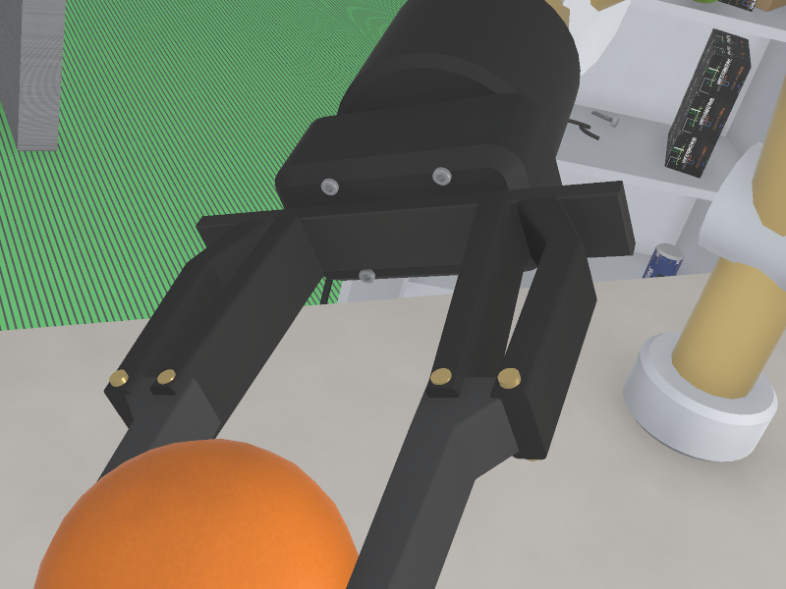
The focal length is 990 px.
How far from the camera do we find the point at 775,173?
1.502 ft

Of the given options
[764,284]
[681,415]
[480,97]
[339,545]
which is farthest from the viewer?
[681,415]

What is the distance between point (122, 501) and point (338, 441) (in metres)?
0.318

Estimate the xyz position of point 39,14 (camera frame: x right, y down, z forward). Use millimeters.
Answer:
(-786, -624, 2212)

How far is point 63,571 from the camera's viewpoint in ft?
0.567

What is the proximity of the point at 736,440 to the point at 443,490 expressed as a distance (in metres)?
0.386

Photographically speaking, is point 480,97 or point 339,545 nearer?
point 339,545

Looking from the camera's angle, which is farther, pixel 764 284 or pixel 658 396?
pixel 658 396

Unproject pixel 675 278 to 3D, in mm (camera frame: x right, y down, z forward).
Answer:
(204, -12, 718)

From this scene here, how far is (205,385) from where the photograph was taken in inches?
9.79

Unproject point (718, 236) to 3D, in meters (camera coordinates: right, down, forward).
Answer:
(0.165, -0.030, 0.503)

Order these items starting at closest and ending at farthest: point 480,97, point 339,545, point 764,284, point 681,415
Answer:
point 339,545, point 480,97, point 764,284, point 681,415

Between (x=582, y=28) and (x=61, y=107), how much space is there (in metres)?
2.462

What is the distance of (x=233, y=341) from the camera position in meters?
0.258

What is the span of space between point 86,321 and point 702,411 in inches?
62.48

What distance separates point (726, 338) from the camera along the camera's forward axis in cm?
52.3

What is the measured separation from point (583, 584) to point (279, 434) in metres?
0.159

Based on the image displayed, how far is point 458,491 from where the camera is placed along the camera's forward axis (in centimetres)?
20.3

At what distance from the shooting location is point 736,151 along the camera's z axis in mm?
1854

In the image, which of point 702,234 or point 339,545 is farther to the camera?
point 702,234

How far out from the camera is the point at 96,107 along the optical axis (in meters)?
2.667

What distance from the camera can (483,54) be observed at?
0.943 ft

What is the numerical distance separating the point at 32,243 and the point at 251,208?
21.19 inches
